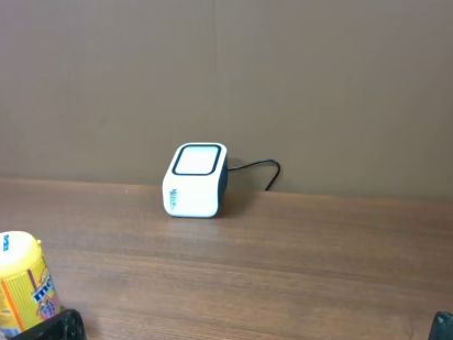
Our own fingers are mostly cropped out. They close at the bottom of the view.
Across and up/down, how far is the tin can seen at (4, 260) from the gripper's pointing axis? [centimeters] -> The gripper should go 22.7 cm left and 11.1 cm down.
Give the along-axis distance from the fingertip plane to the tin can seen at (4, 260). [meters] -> It's 0.190 m.
